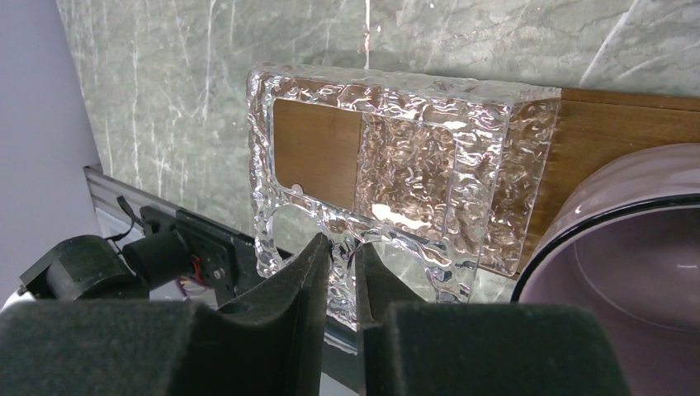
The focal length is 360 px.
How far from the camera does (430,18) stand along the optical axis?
205 millimetres

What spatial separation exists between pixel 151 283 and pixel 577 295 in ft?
1.372

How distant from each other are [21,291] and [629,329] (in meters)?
0.479

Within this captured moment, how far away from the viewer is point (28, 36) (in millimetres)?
513

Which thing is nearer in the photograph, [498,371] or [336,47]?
[498,371]

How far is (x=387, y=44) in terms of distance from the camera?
0.224 metres

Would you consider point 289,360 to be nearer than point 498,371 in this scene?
No

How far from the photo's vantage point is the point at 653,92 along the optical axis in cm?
15.8

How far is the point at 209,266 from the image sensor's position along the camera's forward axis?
1.412 feet

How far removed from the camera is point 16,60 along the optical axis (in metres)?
0.509

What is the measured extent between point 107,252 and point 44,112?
33.7 cm

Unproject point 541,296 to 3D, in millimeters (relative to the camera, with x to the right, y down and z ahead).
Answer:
(60, 32, 114)

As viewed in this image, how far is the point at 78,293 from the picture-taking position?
1.091ft

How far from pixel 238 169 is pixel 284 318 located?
31.4cm

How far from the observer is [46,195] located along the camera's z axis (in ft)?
1.874

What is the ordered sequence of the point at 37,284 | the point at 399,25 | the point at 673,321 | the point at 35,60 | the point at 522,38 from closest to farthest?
1. the point at 673,321
2. the point at 522,38
3. the point at 399,25
4. the point at 37,284
5. the point at 35,60

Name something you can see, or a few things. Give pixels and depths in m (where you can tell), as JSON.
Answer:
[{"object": "clear textured holder", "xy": [396, 157]}, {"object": "purple cup", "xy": [636, 239], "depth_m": 0.153}]

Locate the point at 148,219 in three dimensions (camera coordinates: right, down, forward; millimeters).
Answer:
(-285, 31, 489)
